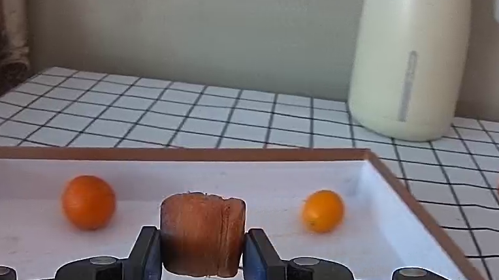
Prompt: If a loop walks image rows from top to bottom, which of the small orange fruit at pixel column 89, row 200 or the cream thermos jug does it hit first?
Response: the cream thermos jug

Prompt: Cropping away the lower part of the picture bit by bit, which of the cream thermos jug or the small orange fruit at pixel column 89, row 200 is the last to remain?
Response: the cream thermos jug

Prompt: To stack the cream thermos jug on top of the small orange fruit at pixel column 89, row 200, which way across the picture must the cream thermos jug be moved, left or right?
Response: left

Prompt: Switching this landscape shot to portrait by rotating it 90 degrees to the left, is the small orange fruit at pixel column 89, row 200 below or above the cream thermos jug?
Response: below

